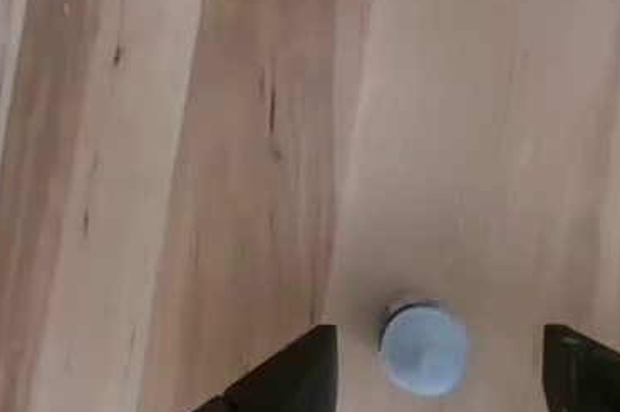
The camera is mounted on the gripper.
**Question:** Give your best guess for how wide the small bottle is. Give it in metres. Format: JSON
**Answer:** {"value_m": 0.019}

